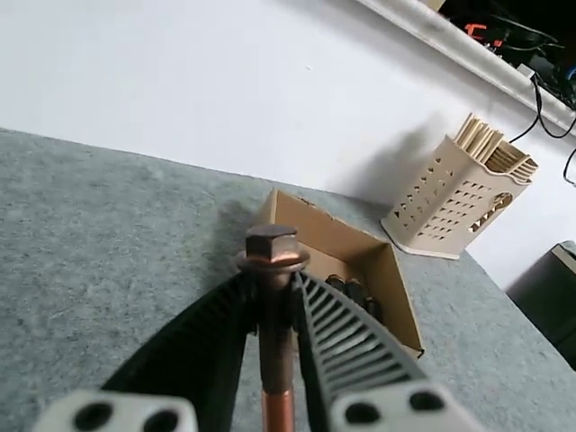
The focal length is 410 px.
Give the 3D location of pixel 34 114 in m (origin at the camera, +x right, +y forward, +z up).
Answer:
(-0.233, 0.373, 0.092)

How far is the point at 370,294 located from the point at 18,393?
327 millimetres

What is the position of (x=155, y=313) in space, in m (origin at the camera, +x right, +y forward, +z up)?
(-0.098, 0.300, -0.072)

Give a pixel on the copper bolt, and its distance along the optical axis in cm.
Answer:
[271,256], 11.8 cm

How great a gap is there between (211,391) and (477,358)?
458 mm

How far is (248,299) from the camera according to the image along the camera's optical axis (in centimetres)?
11.9

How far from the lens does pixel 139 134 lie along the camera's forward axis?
1.402 feet

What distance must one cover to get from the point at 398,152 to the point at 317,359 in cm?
55.3

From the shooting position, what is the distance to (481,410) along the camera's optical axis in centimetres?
39.4

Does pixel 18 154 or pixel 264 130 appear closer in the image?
pixel 18 154

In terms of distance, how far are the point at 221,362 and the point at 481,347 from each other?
18.70 inches

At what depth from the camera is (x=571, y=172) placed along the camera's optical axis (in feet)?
2.69

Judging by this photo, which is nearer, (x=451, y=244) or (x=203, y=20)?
(x=203, y=20)

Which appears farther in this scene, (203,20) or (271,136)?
(271,136)

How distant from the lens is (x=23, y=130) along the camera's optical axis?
378 millimetres

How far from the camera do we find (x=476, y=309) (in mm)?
550

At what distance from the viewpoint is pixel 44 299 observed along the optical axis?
0.27 m

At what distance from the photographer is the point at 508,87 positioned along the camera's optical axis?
55.7 centimetres
